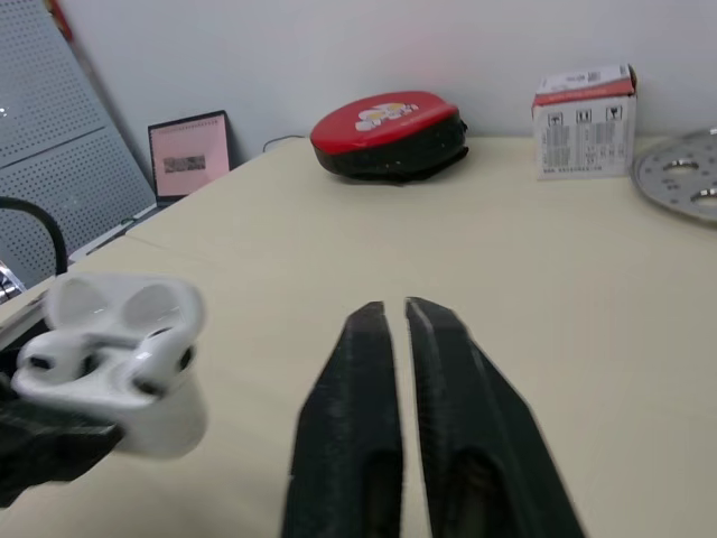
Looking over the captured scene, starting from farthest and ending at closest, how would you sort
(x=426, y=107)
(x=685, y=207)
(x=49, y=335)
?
(x=426, y=107) → (x=685, y=207) → (x=49, y=335)

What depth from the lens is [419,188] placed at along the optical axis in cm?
61.5

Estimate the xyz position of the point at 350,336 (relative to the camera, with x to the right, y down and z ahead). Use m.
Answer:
(-0.002, 0.012, 0.078)

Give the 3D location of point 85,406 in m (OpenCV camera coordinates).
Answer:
(-0.078, 0.039, 0.120)

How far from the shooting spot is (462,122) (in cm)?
61.2

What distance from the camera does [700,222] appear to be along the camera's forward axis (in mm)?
386

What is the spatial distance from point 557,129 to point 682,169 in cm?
13.7

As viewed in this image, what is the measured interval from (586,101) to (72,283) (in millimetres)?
525

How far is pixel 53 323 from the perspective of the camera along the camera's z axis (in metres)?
0.13

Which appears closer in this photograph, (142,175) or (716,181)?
(716,181)

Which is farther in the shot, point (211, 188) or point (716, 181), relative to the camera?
point (211, 188)

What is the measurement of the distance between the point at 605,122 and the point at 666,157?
0.08 m

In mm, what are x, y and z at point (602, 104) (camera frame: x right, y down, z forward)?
(266, -182, 475)

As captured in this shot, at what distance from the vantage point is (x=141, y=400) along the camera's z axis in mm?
117

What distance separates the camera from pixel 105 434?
0.391 ft

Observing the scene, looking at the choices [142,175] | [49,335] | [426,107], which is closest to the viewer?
[49,335]

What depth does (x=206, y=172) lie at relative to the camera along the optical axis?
1.19m

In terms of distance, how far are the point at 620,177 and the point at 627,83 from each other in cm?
10.4

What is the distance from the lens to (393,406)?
0.210ft

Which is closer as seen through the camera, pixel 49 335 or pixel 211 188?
pixel 49 335

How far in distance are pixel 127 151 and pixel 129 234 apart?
84.6 centimetres

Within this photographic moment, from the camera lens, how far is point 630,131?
1.557 ft

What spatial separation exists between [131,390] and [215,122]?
3.762ft
